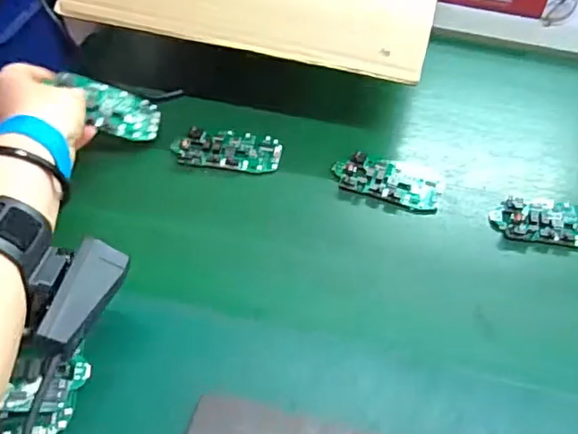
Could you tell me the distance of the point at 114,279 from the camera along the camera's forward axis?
1.104ft

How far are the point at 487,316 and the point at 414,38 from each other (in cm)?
24.6

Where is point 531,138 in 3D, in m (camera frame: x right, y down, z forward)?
(0.241, -0.077, 0.517)

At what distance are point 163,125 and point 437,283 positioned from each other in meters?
0.28

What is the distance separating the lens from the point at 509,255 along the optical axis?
441mm

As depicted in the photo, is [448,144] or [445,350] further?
[448,144]

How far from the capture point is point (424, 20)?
1.569 feet

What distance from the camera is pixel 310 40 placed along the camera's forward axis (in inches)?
19.00

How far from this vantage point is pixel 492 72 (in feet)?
1.86

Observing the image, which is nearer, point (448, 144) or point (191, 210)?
point (191, 210)

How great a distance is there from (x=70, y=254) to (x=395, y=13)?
34.3cm

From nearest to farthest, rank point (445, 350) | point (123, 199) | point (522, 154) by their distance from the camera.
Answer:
point (445, 350) → point (123, 199) → point (522, 154)

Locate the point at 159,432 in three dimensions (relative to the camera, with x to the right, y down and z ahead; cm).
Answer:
(-8.2, 13.9, 34.9)

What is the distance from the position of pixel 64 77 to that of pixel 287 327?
28.2cm

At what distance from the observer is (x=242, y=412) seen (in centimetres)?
35.5

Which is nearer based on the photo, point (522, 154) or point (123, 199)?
point (123, 199)

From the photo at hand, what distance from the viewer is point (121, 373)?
14.68 inches

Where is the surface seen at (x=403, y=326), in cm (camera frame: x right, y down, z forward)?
(8.7, 8.3, 39.9)

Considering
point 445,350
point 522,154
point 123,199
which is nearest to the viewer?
point 445,350

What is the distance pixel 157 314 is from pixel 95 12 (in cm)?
28.5

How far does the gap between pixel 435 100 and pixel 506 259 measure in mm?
185

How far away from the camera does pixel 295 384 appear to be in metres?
0.37

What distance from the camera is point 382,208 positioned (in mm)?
463
